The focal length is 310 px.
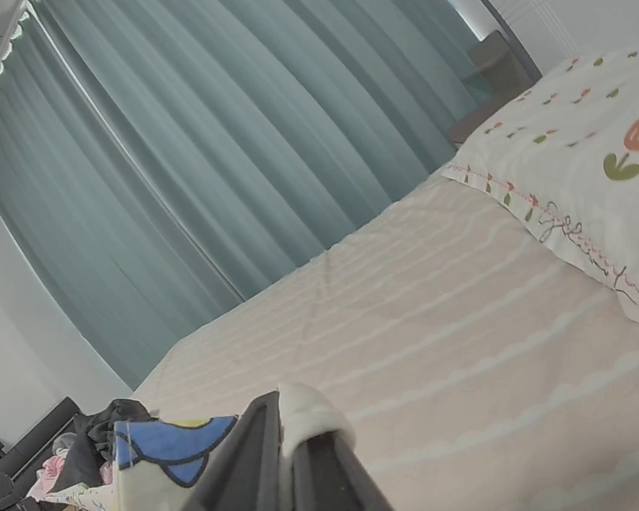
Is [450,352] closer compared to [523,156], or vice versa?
[450,352]

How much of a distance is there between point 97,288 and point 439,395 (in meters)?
2.391

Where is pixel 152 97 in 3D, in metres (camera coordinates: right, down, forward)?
(-0.836, -0.805, 1.344)

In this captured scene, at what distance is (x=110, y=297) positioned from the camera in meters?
1.962

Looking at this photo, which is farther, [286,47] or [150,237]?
[150,237]

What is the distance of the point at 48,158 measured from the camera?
5.270ft

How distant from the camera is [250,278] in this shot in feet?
5.427

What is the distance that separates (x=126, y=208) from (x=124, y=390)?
172.7 cm

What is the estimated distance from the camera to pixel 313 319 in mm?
704

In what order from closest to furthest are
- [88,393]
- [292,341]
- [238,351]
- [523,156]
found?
[523,156] < [292,341] < [238,351] < [88,393]

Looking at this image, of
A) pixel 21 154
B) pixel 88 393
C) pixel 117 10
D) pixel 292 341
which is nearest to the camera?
pixel 292 341

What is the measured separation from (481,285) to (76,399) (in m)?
2.846

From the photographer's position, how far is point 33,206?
5.931 feet

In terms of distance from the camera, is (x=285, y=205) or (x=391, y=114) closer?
(x=391, y=114)

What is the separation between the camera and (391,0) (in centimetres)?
105.5

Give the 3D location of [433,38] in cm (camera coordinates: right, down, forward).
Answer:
(49.6, -87.2, 110.3)

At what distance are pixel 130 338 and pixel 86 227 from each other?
0.899 meters

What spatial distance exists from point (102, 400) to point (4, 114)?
8.108ft

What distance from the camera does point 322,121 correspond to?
1.289 m

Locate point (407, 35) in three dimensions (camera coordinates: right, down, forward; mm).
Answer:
(388, -887, 1111)

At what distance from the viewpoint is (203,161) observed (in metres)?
1.445

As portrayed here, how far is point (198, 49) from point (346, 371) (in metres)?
1.490

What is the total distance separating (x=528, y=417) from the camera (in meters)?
0.220
